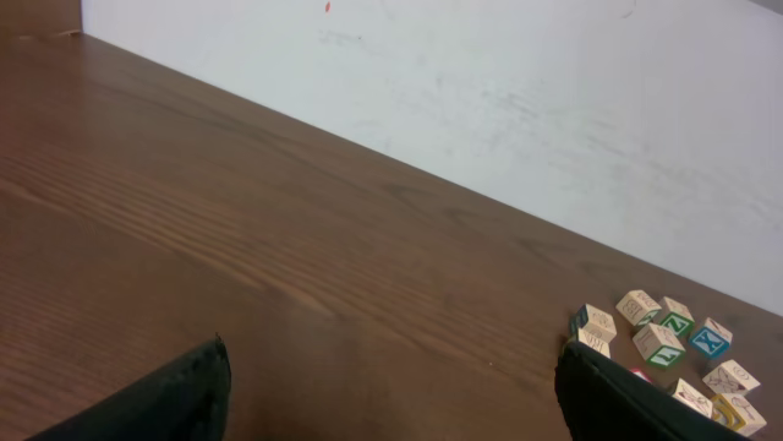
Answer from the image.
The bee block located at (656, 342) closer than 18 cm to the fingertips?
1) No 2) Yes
1)
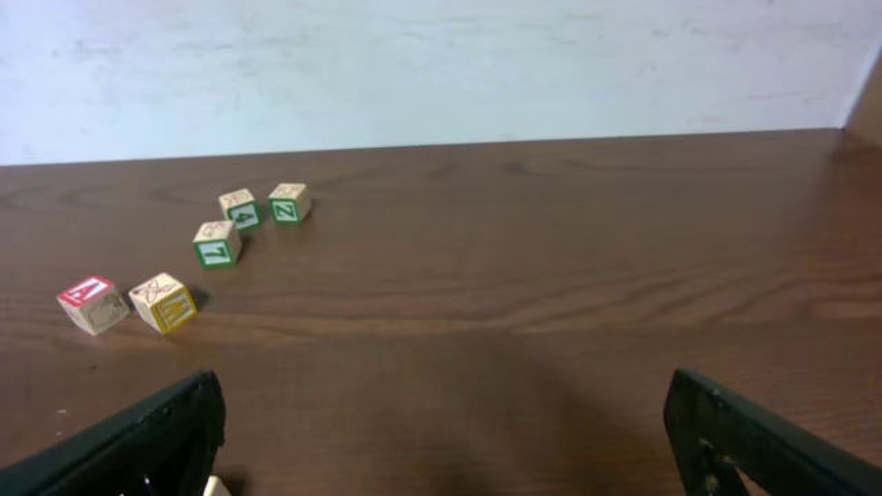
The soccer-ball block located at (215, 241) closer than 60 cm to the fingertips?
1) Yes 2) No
1)
